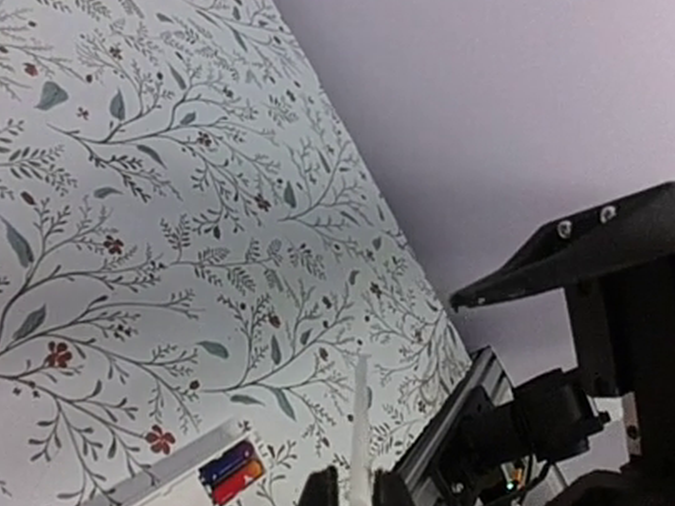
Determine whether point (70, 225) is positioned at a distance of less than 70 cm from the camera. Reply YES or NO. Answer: YES.
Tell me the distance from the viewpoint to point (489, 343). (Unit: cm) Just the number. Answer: 77.9
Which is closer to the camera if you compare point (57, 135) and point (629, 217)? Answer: point (629, 217)
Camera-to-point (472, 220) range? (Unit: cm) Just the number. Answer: 74.4
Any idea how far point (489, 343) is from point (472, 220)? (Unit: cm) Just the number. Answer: 17.9
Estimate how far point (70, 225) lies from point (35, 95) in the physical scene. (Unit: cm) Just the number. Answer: 9.7
